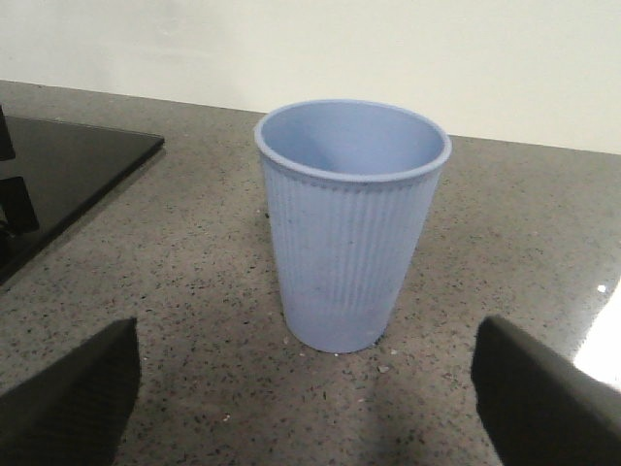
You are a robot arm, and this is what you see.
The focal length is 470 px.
The width across the pale blue ribbed cup works out to 67 mm.
A ruler laid along the pale blue ribbed cup would read about 117 mm.
